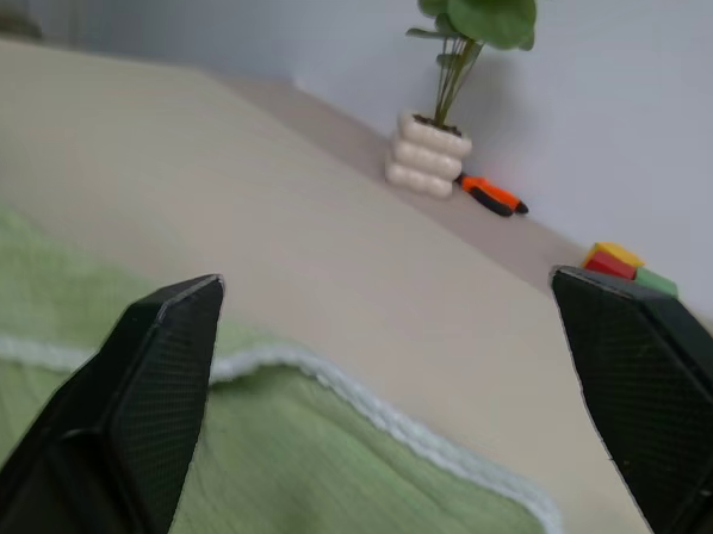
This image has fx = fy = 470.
* **camera depth of point (383, 485):** 8 inches
* **Distance (point (225, 529), point (593, 316)):** 6 inches
* **estimated depth of point (217, 500):** 7 inches
* **front-most of point (462, 489), point (593, 316):** point (593, 316)
* **point (613, 305) ↔ point (217, 500) distance:** 6 inches
* **point (613, 305)-point (225, 529) closer to camera:** point (613, 305)
* **point (646, 298) depth:** 3 inches
